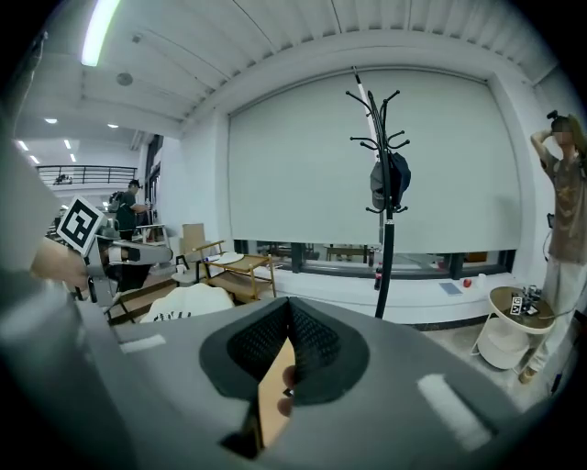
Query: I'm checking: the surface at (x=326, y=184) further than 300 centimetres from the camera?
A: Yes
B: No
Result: B
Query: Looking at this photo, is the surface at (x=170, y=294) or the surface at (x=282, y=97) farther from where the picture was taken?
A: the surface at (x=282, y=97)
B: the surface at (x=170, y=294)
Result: A
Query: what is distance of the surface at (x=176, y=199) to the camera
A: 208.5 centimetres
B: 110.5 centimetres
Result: A
